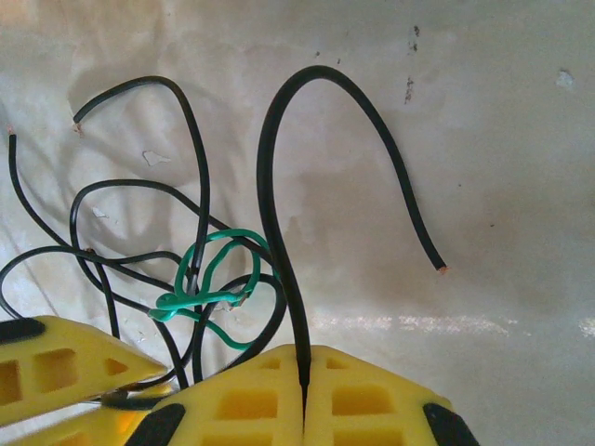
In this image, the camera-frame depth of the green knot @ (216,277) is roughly 6 inches.
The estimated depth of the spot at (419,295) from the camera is 5 inches.
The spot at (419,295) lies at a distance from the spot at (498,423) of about 2 inches.
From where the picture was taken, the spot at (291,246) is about 6 inches away.
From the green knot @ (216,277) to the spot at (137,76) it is 4 inches.
